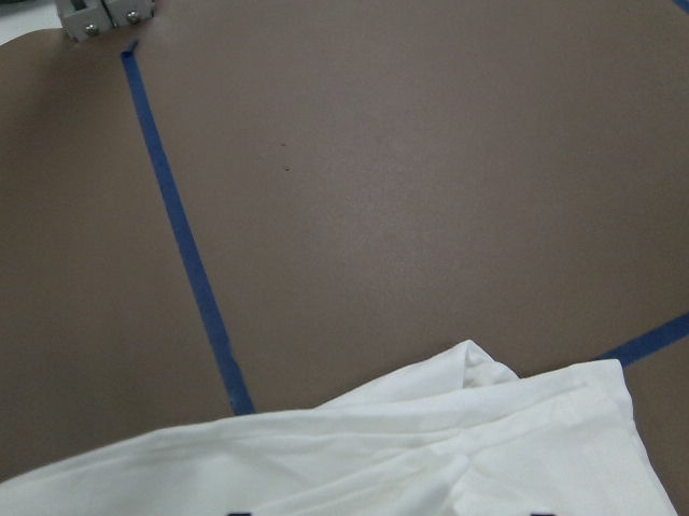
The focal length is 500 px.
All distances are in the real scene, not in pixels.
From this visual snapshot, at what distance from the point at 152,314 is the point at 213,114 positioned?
0.492 ft

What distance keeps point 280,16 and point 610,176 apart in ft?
0.892

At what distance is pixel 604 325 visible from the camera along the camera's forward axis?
256 millimetres

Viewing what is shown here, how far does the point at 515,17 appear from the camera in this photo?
37.6 centimetres

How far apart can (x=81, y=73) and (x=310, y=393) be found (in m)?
0.305

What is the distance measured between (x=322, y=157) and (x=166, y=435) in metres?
0.185

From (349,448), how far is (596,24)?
0.348 m

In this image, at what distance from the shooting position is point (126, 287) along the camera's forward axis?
284 millimetres

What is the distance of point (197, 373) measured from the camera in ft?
0.843

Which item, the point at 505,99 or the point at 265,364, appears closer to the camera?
the point at 265,364

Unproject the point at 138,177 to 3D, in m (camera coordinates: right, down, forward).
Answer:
(-0.135, -0.051, 0.323)

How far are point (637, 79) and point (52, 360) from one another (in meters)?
0.404

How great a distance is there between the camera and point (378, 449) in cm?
23.0

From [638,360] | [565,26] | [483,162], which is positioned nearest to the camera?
[638,360]

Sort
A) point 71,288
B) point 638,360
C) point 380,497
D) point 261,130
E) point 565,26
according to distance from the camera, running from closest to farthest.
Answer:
point 380,497
point 638,360
point 71,288
point 261,130
point 565,26

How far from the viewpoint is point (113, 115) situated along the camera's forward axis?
1.157 ft

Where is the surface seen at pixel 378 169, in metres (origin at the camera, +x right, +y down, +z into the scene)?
(0.021, -0.055, 0.313)

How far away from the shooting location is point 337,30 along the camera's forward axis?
382 millimetres

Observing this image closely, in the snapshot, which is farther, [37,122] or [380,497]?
[37,122]

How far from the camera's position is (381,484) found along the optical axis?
0.721ft

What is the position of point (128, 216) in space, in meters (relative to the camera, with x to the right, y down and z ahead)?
(-0.134, -0.025, 0.308)

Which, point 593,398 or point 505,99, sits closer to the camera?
point 593,398

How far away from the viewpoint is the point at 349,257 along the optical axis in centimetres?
28.3
